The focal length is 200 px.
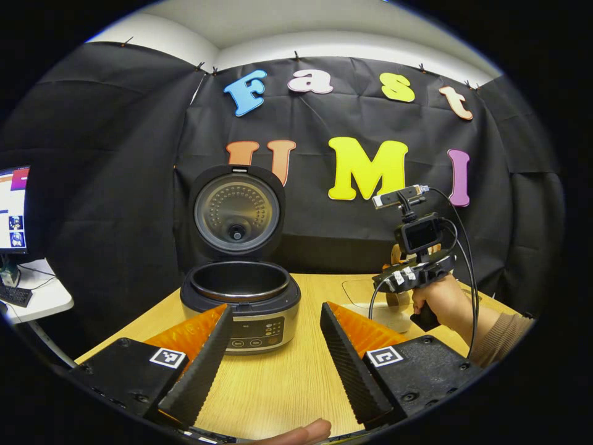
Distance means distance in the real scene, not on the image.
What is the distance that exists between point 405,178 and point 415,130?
0.265 meters

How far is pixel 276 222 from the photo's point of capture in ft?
1.463

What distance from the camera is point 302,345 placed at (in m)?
0.311

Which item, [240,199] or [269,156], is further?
[269,156]

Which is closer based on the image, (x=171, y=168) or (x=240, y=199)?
(x=240, y=199)

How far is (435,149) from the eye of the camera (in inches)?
24.28

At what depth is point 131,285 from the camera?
59.9 cm

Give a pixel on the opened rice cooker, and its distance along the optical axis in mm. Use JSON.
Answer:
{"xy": [239, 302], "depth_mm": 250}

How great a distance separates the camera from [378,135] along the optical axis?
0.672m

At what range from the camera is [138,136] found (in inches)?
22.95

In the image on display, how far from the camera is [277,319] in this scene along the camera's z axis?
0.254 meters

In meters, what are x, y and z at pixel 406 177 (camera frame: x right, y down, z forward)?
(0.430, -0.198, 0.656)

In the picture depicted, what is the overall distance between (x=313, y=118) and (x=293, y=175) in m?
0.307

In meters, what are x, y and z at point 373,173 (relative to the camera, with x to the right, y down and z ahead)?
(0.295, -0.211, 0.686)

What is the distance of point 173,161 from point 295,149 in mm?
589

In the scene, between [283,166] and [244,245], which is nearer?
[244,245]

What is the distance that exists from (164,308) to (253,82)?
115.4 cm

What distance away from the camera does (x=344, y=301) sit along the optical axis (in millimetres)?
513
